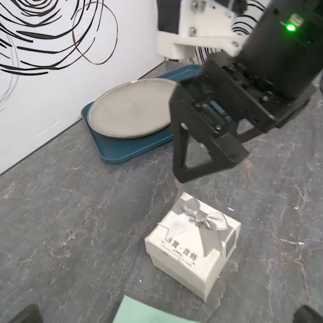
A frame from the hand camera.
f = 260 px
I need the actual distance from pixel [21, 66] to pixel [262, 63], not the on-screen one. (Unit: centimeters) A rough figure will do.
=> Looks like 47 centimeters.
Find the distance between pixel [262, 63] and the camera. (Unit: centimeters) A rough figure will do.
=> 18 centimeters, roughly.
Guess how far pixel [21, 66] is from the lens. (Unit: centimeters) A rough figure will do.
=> Around 50 centimeters.
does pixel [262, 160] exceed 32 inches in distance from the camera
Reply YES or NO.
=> NO.
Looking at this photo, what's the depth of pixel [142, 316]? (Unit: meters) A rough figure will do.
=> I'd estimate 0.24 meters.
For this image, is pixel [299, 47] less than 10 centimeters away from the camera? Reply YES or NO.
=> NO.
